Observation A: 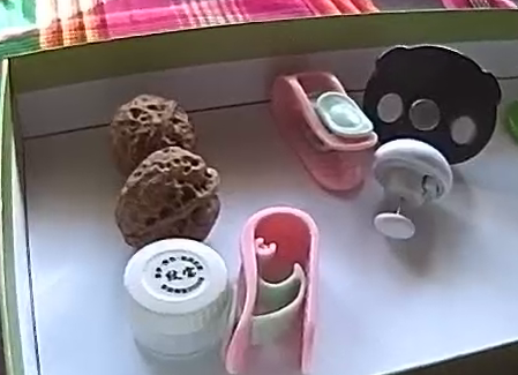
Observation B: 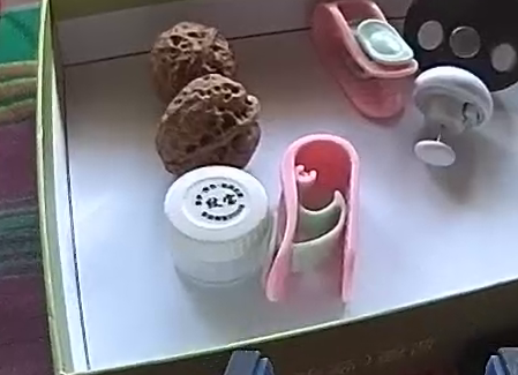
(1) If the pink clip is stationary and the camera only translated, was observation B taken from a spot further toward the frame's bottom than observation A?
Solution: Yes.
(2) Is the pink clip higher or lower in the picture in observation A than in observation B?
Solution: Lower.
